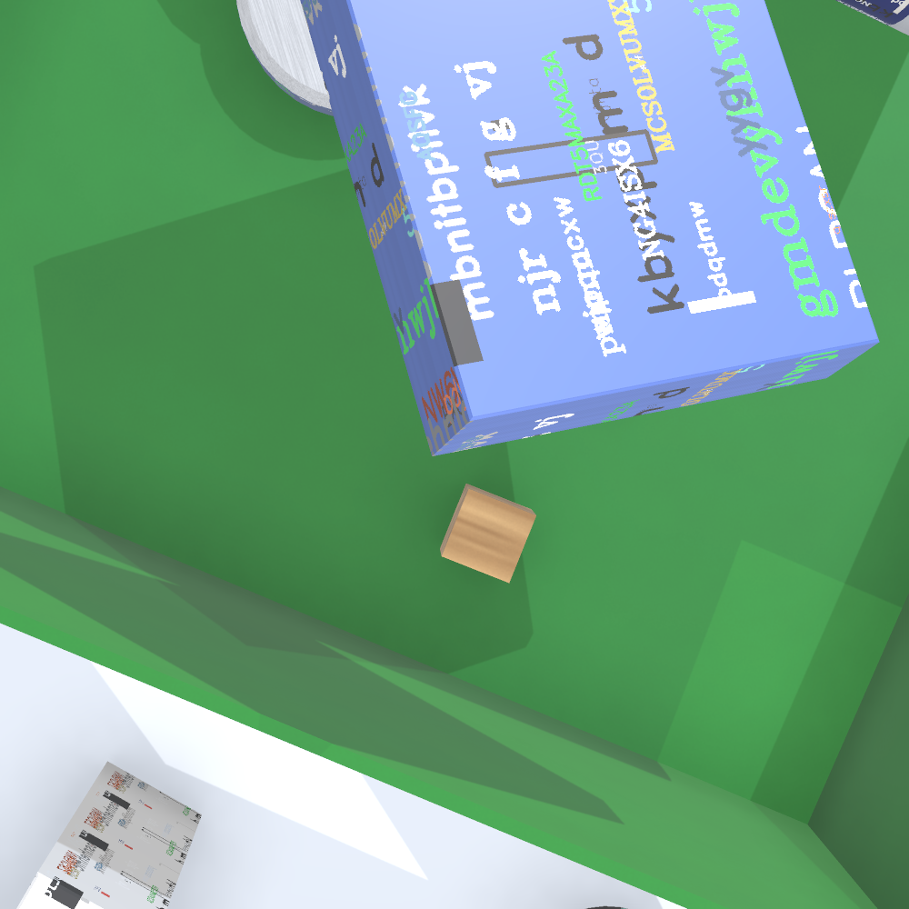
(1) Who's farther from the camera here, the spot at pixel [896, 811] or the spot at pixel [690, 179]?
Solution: The spot at pixel [896, 811]
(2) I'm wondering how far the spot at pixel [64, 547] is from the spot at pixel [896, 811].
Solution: Roughly 28.4 cm
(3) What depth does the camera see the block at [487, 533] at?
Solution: Roughly 79.3 cm
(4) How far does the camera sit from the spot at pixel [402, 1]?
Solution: Roughly 59.9 cm
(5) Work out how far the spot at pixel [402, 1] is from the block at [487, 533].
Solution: Roughly 24.6 cm
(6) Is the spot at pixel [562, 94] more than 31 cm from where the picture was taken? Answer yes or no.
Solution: Yes
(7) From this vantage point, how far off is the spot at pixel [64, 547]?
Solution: Roughly 73.8 cm
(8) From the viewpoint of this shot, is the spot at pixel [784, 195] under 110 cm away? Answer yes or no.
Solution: Yes
